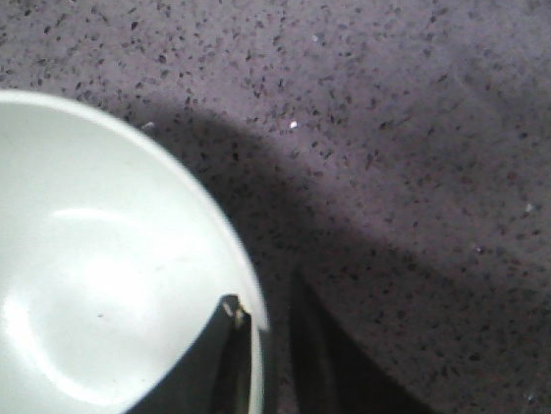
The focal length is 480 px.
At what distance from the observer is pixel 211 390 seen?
0.074 m

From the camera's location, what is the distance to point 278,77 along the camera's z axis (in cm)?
16.8

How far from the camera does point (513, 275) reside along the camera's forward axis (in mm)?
160

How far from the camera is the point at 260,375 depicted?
10.9 cm

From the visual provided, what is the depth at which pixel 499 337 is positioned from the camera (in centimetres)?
16.0

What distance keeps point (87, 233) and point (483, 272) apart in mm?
131

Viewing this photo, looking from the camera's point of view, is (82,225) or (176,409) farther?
(82,225)

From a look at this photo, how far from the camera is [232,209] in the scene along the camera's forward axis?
0.552 feet

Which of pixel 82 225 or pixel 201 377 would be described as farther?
pixel 82 225

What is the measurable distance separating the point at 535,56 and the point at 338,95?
0.212 ft

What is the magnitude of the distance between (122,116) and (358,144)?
0.085m

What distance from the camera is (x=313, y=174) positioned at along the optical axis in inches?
6.55

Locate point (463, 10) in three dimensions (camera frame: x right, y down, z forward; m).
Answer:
(0.063, -0.066, 0.164)

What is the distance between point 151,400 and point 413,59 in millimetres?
138

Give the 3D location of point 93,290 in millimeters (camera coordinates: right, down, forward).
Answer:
(-61, 28, 163)

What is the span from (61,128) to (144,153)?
2.2 cm

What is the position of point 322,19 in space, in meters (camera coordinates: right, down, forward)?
(0.016, -0.065, 0.168)

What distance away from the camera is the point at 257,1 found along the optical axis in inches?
6.67

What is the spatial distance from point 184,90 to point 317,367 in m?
0.119

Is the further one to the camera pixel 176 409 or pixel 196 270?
pixel 196 270

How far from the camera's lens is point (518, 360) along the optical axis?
160mm
